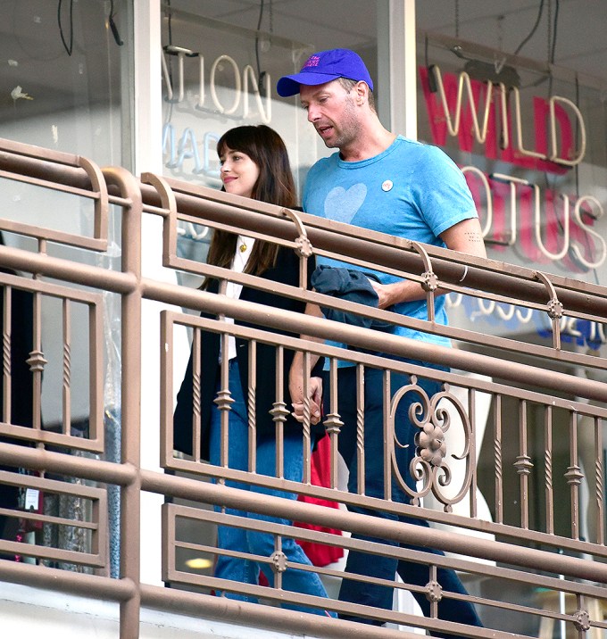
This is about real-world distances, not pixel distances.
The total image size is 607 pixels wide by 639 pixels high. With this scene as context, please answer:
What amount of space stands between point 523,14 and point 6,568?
374 inches

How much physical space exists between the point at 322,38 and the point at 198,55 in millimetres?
1093

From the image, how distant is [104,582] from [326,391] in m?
2.61

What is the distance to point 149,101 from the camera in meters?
14.1

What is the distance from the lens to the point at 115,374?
13.6m

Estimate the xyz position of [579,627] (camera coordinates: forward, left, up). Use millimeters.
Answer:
(10797, -894, -998)

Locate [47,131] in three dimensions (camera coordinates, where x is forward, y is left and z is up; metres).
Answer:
(13.89, 1.06, 0.78)

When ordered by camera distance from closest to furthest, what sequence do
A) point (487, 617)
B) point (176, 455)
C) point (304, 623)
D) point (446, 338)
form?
point (304, 623)
point (446, 338)
point (176, 455)
point (487, 617)

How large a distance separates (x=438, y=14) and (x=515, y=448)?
7.34ft

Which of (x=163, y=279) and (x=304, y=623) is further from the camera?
(x=163, y=279)

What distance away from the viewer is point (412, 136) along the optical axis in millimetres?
15859

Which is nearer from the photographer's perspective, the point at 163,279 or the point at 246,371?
the point at 246,371

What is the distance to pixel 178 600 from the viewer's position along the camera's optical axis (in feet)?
29.3

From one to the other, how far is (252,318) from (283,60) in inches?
227

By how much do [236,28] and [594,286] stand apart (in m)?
4.07

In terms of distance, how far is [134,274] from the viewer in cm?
919

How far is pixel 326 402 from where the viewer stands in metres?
11.0

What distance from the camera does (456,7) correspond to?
54.9 ft

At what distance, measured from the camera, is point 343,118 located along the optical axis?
11.4m

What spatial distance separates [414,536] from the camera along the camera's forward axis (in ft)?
33.4

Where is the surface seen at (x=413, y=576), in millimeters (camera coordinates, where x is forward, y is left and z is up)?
(10844, -358, -834)

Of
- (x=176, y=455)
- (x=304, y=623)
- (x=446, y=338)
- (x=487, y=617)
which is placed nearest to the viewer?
(x=304, y=623)
